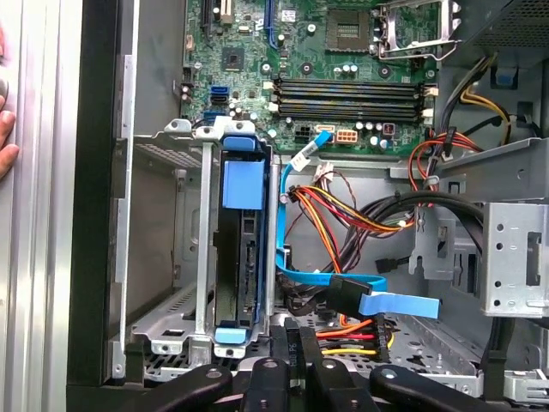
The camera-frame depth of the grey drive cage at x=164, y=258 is 30.3 centimetres.
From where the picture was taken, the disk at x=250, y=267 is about 19.3 centimetres away.
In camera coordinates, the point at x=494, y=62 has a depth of 32.0 centimetres.
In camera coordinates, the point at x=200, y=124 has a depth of 32.7 centimetres.
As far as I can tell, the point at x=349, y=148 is 32.6 centimetres from the camera.
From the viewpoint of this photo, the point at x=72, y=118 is 35.2 centimetres away.
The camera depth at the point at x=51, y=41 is 35.2 centimetres.
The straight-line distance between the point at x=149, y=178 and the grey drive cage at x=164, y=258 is 7.8 centimetres.
